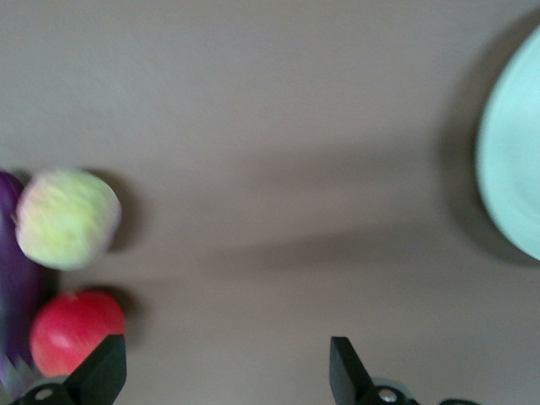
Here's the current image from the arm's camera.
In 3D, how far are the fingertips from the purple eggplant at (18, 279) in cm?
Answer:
23.6
